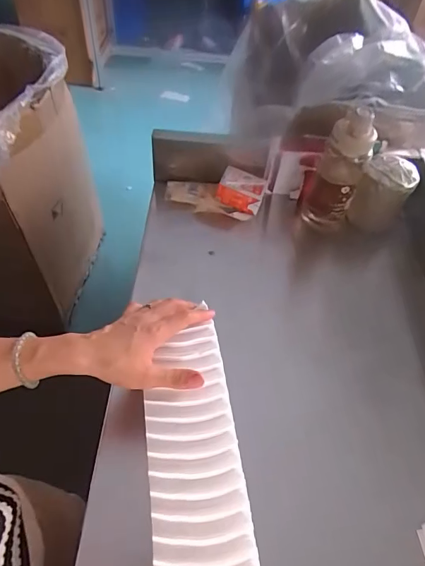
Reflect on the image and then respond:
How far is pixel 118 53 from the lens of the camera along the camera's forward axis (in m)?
2.323

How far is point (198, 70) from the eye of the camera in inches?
89.72

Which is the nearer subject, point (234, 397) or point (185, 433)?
point (185, 433)

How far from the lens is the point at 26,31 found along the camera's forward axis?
3.782 ft

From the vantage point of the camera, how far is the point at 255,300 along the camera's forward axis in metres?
0.698

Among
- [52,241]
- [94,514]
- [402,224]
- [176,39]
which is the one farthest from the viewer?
[176,39]

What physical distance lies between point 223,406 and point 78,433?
333 millimetres

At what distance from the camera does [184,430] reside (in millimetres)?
426

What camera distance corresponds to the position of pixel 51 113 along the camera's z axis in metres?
1.078

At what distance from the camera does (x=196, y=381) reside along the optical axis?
0.438 meters

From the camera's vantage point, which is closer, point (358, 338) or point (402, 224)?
point (358, 338)

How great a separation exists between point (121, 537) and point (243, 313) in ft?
1.195

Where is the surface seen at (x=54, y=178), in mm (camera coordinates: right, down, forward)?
(-503, -332, 1280)

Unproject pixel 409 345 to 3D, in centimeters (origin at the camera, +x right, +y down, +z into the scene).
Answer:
(29.3, 9.3, 59.9)

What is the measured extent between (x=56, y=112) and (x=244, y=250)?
71.4 centimetres

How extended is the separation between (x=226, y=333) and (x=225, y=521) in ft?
1.092

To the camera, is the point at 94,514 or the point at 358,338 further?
the point at 358,338

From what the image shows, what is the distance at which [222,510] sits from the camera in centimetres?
38.3

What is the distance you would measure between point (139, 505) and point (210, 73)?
6.618 ft

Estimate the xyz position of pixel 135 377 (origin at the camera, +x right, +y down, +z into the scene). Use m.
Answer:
(-0.082, 0.101, 0.430)

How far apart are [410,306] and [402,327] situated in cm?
3.9

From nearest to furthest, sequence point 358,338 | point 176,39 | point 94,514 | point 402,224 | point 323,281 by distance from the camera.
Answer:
point 94,514, point 358,338, point 323,281, point 402,224, point 176,39

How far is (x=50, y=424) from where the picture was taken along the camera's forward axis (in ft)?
2.136
